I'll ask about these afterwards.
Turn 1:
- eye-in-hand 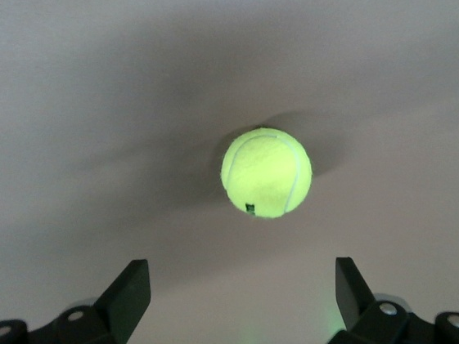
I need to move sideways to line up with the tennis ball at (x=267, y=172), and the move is 14 mm right.
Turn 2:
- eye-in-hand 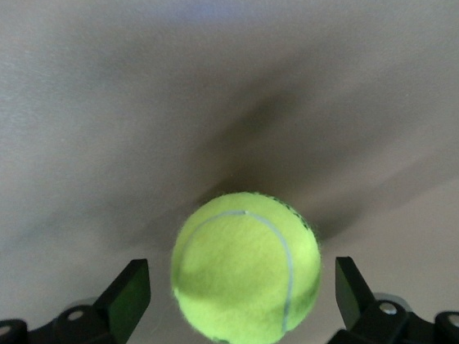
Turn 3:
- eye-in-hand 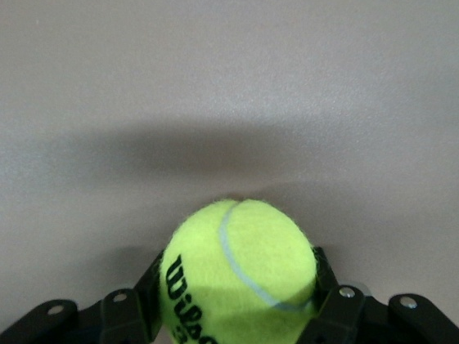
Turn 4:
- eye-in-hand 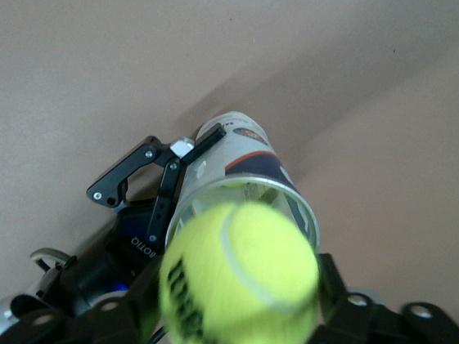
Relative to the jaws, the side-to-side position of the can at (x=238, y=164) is 3 mm left.
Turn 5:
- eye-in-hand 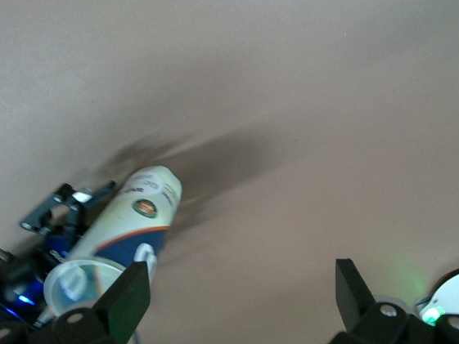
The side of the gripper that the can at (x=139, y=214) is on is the left.
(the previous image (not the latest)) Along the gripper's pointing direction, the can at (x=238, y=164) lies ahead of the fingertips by 22 mm.
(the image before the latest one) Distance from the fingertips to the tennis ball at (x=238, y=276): 52 mm.
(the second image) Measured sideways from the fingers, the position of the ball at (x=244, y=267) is 3 mm right.
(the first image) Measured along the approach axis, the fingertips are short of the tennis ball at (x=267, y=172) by 54 mm.
